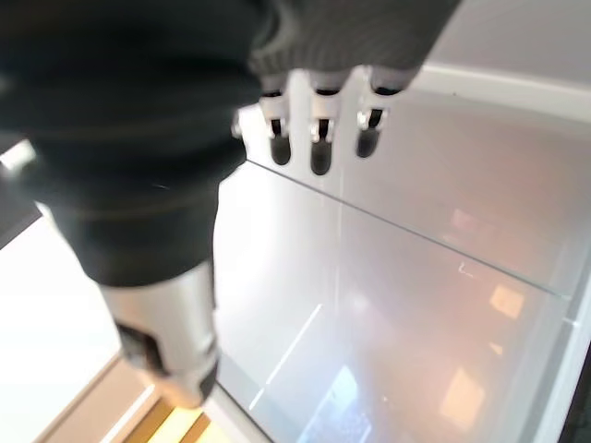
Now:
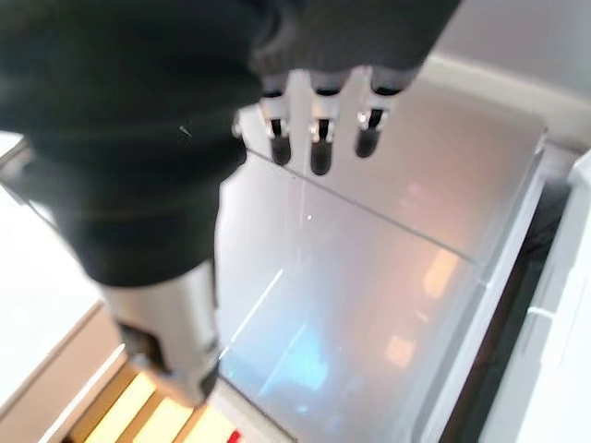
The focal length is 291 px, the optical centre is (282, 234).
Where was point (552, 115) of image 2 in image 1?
out of view
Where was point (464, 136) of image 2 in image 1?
[520, 152]
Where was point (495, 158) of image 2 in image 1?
[560, 174]
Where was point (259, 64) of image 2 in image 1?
on the gripper
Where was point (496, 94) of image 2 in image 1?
[551, 108]
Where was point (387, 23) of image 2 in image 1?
on the gripper
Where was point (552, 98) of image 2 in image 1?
out of view
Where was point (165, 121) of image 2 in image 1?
on the gripper
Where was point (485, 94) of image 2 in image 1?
[538, 109]
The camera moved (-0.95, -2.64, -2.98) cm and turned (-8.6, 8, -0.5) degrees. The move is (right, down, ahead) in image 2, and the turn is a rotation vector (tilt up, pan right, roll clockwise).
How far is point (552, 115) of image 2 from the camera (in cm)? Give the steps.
In image 1: out of view, so can't triangulate
Depth by eye: about 53.5 cm
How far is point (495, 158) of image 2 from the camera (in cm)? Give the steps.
In image 1: (560, 174)
Lens distortion: small
Corrected for the turn = (560, 174) rotated by (8.6, -8, 0.5) degrees = (500, 138)
Shift in y = 138 - 158 = -20 px
Pixels from centre = 138 - 234 = -96 px
Depth = (focal length * move down - pixels from centre * move ahead) / shift = (291 * (-2.64) - (-96) * (-2.98)) / (-20) = (-768.24 - 286.08) / (-20) = -1054.32 / (-20) = 52.7 cm
